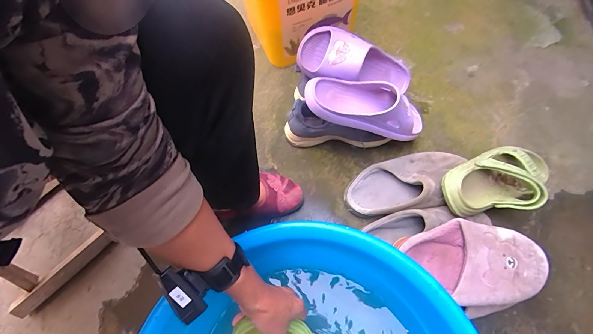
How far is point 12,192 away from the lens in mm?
183

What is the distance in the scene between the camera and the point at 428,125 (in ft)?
2.234

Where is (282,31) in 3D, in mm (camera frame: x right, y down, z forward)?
(-32, -301, 658)

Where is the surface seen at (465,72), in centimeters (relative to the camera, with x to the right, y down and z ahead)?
(41.3, -23.1, 73.4)

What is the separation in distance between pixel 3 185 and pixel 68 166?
2.21 inches

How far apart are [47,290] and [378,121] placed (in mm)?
718

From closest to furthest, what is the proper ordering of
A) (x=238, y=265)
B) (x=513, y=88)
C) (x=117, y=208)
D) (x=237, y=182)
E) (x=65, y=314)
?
(x=117, y=208), (x=238, y=265), (x=237, y=182), (x=65, y=314), (x=513, y=88)

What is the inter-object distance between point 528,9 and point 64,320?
132.0cm

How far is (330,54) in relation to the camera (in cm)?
57.7

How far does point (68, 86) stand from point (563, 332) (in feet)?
2.490

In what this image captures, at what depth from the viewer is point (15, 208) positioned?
0.640ft

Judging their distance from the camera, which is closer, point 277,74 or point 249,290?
point 249,290

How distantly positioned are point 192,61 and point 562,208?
0.733m

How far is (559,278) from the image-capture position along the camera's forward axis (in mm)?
547

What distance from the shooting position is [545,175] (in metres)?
0.585

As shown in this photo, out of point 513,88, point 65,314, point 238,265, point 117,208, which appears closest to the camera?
point 117,208

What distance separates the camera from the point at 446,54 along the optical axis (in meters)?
0.749

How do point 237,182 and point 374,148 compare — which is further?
point 374,148

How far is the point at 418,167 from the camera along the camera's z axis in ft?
2.034

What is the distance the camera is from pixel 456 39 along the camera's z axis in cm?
77.8

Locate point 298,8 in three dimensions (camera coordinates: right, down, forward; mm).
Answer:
(4, -332, 620)

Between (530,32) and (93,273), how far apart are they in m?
1.162

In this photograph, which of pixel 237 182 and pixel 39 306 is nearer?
pixel 237 182
